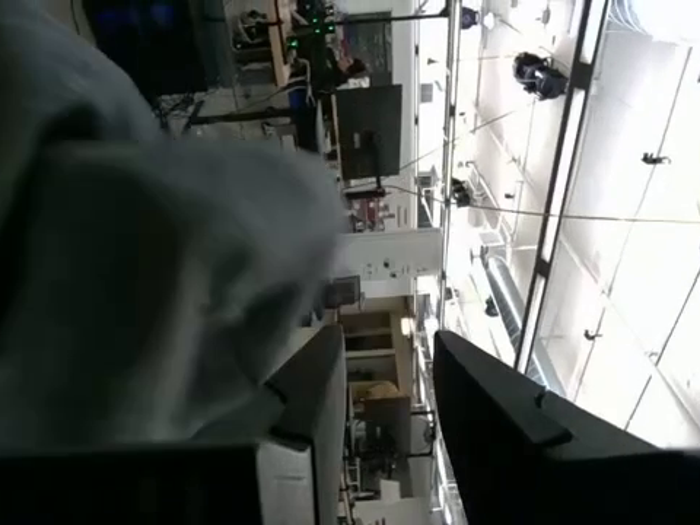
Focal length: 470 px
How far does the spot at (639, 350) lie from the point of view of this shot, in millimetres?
3072 millimetres, roughly.

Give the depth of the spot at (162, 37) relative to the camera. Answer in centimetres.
224.8 centimetres.

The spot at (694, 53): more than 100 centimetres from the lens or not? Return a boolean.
True

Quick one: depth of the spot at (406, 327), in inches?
About 193.5 inches from the camera.

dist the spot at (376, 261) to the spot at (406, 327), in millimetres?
About 780 millimetres apart.

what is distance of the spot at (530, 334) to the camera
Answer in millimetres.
3188 millimetres, roughly.

